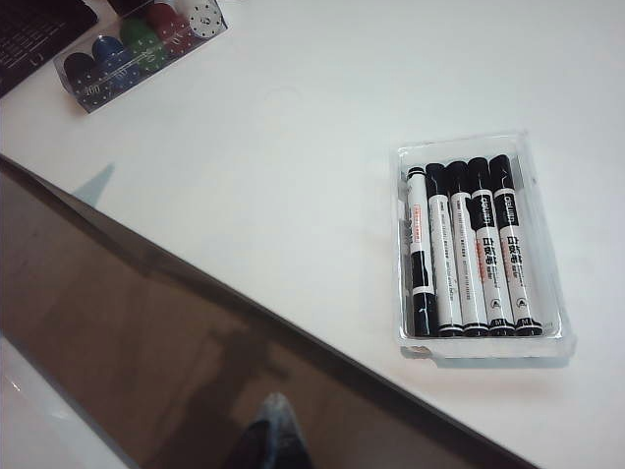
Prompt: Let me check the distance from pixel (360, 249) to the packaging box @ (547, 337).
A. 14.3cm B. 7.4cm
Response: A. 14.3cm

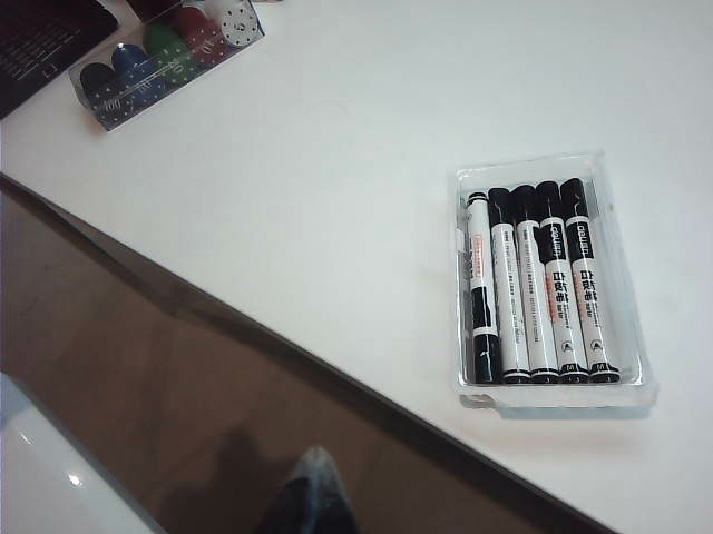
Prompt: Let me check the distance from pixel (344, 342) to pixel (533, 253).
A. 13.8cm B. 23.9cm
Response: A. 13.8cm

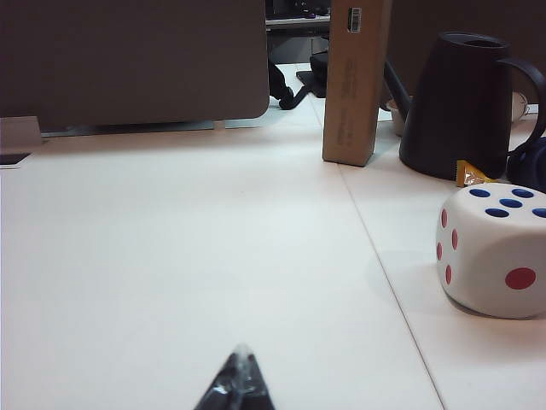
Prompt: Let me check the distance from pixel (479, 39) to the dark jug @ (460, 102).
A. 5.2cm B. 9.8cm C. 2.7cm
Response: B. 9.8cm

